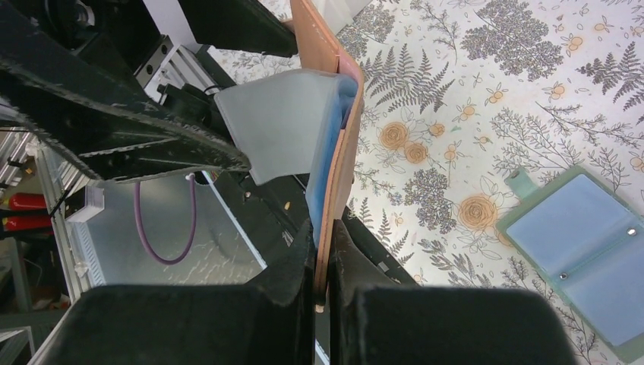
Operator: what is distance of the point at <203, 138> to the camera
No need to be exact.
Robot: about 15 cm
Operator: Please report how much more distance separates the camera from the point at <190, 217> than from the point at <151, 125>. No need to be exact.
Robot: about 46 cm
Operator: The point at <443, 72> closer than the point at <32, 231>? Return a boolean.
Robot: true
